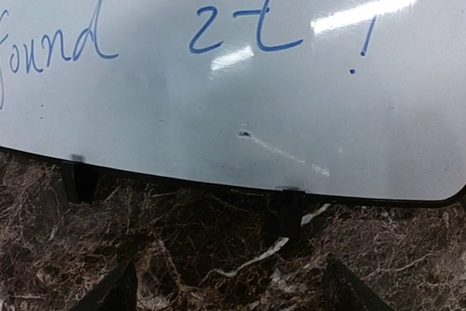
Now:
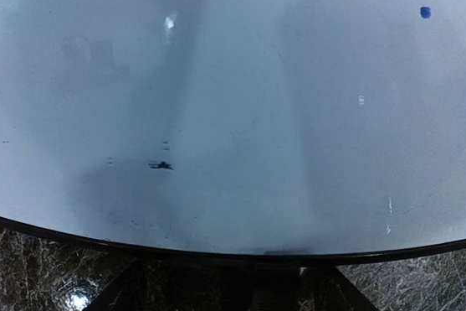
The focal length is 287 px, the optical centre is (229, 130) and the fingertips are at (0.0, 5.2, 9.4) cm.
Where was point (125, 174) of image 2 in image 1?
[224, 141]
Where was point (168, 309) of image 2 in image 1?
[227, 238]
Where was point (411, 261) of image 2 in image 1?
[383, 222]
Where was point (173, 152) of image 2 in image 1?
[251, 127]
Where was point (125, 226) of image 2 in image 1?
[218, 169]
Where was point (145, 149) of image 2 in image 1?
[237, 125]
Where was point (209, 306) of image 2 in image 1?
[253, 236]
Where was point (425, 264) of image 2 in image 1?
[395, 227]
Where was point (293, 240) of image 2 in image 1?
[300, 182]
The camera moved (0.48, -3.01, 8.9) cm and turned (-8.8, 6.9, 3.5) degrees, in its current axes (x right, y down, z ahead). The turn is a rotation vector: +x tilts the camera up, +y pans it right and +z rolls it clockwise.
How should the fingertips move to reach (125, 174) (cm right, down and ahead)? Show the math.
Match in image 1: (224, 141)
Lens distortion: small
Corrected for the turn = (224, 141) rotated by (8.8, -6.9, -3.5) degrees = (188, 98)
Parallax in y = 98 − 174 = -76 px
Pixels from centre = 98 − 130 = -32 px
Depth = (focal length × move down − pixels from centre × move ahead) / parallax = (287 × (-3.01) − (-32) × 8.9) / (-76) = (-863.87 − (-284.8)) / (-76) = -579.07 / (-76) = 7.6 cm
Right of the camera = (x − centre x) × depth / focal length = (125 − 229) × 7.6 / 287 = -2.8 cm
Down from the camera = (y − centre y) × depth / focal length = (174 − 130) × 7.6 / 287 = 1.2 cm
From the fingertips = (right, down, depth) − fingertips = (-2.8, 1.2, 7.6) − (0.0, 5.2, 9.4) = (-2.8, -4.0, -1.8) cm
Between the fingers? no
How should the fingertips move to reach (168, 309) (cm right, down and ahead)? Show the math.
Match in image 1: (227, 238)
Lens distortion: too large to triangulate
Estimated depth ≈ 10.1 cm
Right of the camera ≈ -2.5 cm
Down from the camera ≈ 7.4 cm
From the fingertips = (right, down, depth) − fingertips = (-2.5, 7.4, 10.1) − (0.0, 5.2, 9.4) = (-2.5, 2.2, 0.7) cm
Between the fingers? no
